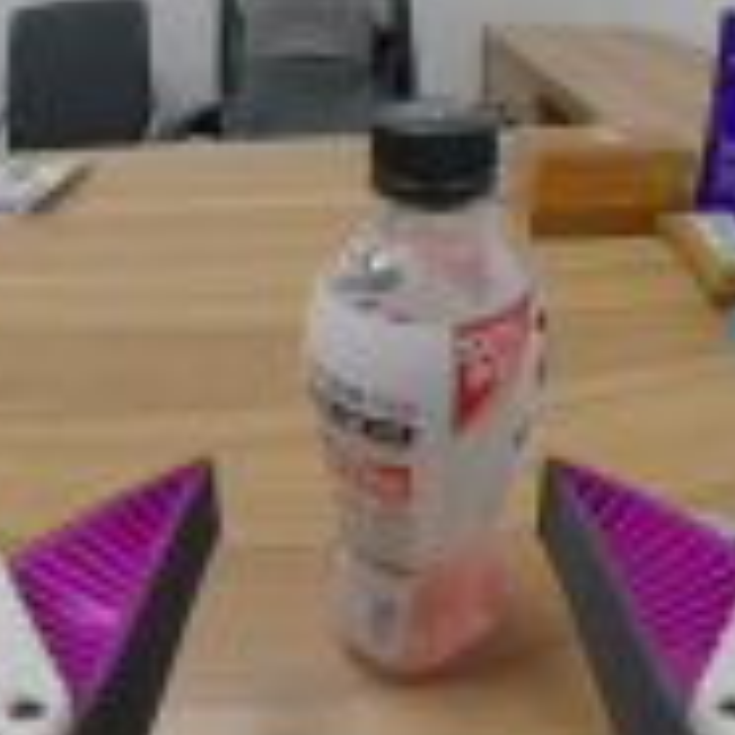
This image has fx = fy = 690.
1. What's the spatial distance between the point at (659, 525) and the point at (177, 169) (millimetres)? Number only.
667
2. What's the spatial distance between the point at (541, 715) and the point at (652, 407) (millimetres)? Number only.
205
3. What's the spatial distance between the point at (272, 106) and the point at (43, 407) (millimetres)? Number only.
1007
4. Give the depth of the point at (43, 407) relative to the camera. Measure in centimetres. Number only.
38.4
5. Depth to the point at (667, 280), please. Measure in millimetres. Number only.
490
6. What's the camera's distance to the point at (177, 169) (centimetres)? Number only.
69.2
